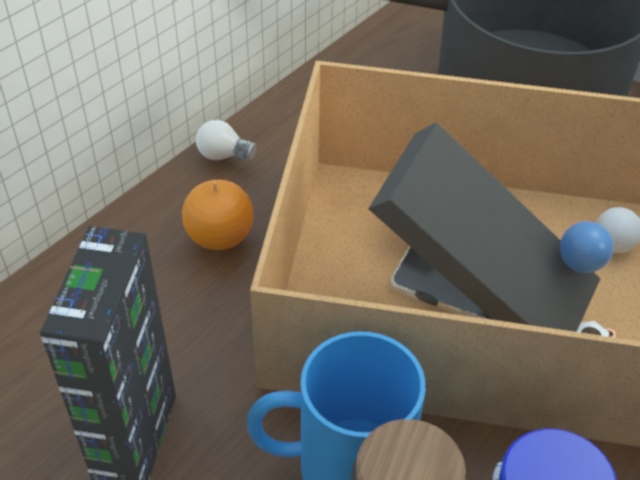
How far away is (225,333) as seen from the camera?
2.502 ft

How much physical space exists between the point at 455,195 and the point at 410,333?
0.115 metres

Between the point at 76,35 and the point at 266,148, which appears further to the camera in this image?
the point at 266,148

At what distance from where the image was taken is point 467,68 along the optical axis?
2.937 ft

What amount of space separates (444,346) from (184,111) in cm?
44.9

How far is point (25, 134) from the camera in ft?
2.668

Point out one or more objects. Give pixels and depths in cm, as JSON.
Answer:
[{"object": "box", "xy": [112, 354], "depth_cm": 54.8}]

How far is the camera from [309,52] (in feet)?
3.638

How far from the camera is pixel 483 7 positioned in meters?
1.009

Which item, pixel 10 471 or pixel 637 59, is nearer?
pixel 10 471

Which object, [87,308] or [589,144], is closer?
[87,308]

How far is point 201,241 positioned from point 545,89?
31.8 cm

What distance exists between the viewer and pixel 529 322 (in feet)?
2.309

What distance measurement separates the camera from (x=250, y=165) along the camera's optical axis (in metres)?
0.896

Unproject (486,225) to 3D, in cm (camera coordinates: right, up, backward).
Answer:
(12.5, 1.1, -70.2)

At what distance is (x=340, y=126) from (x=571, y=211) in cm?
22.5

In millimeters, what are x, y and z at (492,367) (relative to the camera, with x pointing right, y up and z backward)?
(121, -89, -656)

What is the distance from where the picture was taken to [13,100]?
78.3 cm
